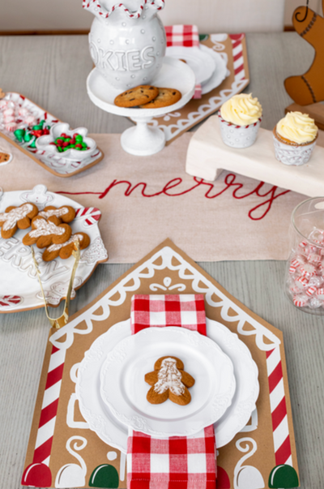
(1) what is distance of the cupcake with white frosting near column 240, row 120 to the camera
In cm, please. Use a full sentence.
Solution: Measured from the camera, the cupcake with white frosting near column 240, row 120 is 118.3 cm away.
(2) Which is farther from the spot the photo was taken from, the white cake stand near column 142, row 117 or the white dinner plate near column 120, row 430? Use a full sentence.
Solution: Of the white cake stand near column 142, row 117 and the white dinner plate near column 120, row 430, the one with the larger depth is the white cake stand.
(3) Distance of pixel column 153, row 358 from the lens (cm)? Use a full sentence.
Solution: Pixel column 153, row 358 lies at roughly 101.0 cm from the camera.
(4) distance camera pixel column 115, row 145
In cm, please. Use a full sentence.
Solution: Along the camera's viewing axis, pixel column 115, row 145 is 138.2 cm out.
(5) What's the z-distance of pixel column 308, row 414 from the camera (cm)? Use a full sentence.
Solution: From where the picture was taken, pixel column 308, row 414 is about 98.7 cm away.
